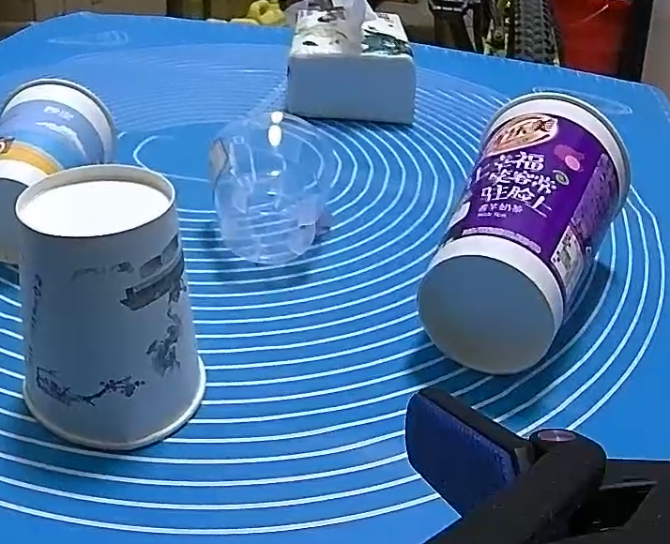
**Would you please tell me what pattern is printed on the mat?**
White concentric circles

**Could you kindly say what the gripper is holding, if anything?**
Nothing

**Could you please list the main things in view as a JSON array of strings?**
["white paper cup", "purple and white cup", "clear plastic cup", "blue and orange cup", "tissue pack", "blue mat", "gripper"]

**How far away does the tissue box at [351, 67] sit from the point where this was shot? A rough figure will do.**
46 centimetres

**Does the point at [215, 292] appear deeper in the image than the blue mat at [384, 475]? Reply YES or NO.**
YES

